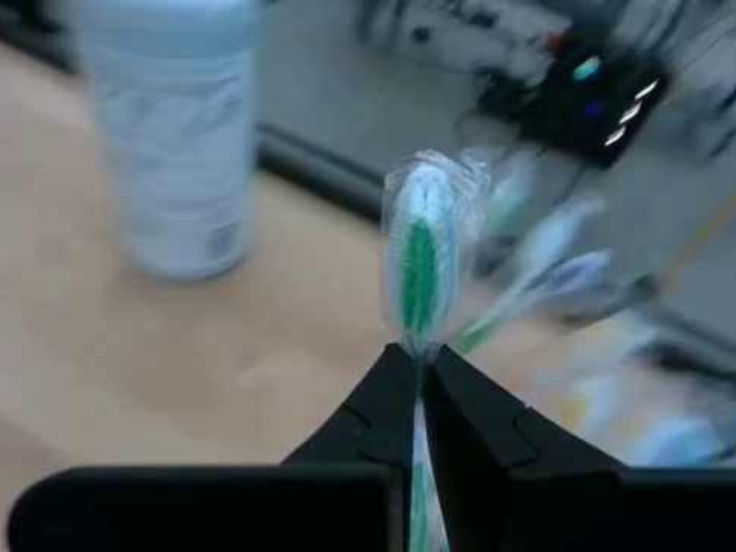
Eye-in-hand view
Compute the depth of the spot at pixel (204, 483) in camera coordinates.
3.5cm.
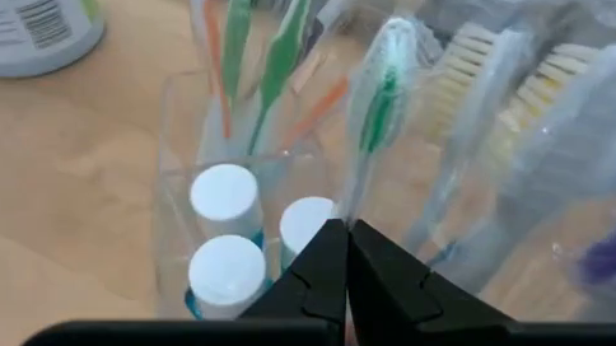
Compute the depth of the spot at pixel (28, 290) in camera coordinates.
21.0cm.
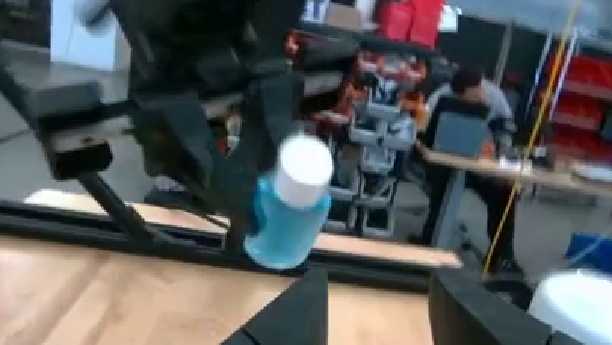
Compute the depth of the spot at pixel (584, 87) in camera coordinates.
390.9cm.
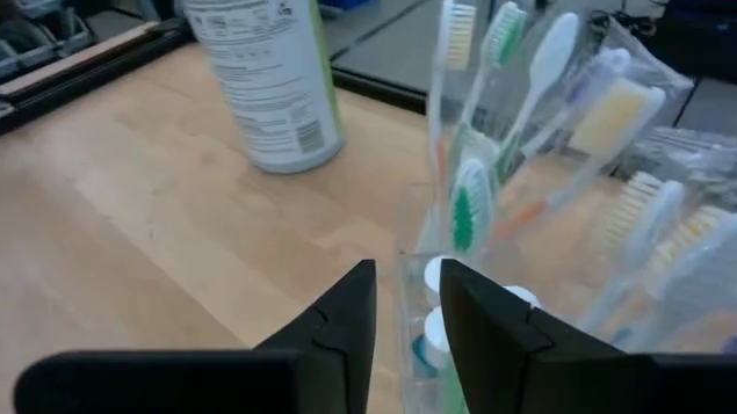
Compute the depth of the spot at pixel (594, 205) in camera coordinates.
30.7cm.
